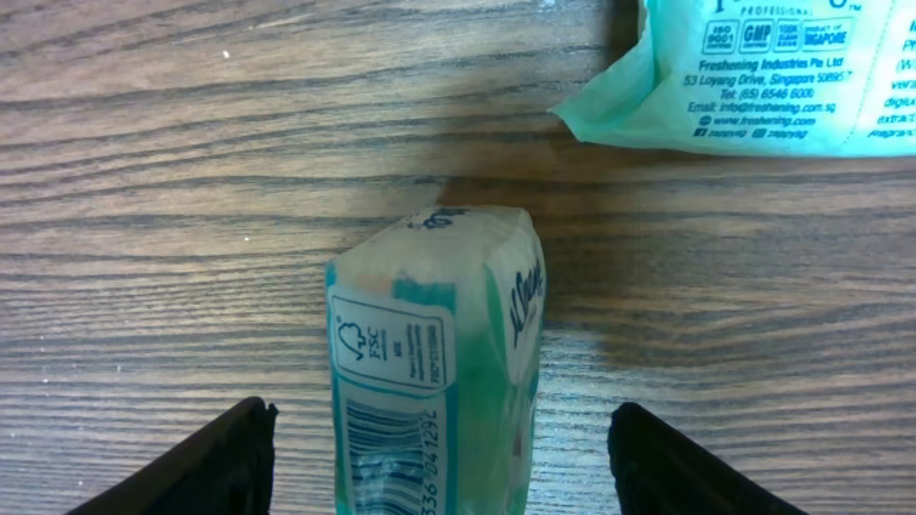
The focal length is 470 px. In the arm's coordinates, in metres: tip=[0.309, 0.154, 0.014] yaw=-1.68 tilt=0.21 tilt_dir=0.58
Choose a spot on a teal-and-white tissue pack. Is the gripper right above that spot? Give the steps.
Teal-and-white tissue pack: at (428, 329)
Going straight down, the gripper lands at: (466, 368)
Error right in the picture ≈ 0.000 m
Error up in the picture ≈ 0.032 m
Picture right, in the arm's axes = (cos(yaw), sin(yaw)) = (cos(-1.68), sin(-1.68)) = (-0.109, -0.994)
Picture up, in the arm's axes = (-sin(yaw), cos(yaw)) = (0.994, -0.109)
Move = error right × picture right + error up × picture up = 0.000 × (-0.109, -0.994) + 0.032 × (0.994, -0.109) = (0.032, -0.003) m
Goal = tip + move = (0.309, 0.154) + (0.032, -0.003) = (0.341, 0.151) m
Length of the move = √(0.032² + (-0.003)²) = 0.032 m
Lined up (within 0.02 m)? 0.032 ≥ 0.02, so no
